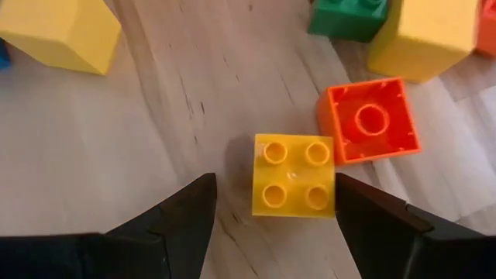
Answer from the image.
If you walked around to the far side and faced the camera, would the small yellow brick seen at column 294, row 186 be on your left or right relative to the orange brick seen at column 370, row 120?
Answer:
right
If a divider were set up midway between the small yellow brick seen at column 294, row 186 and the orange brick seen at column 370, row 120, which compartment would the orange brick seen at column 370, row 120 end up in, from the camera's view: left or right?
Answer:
right
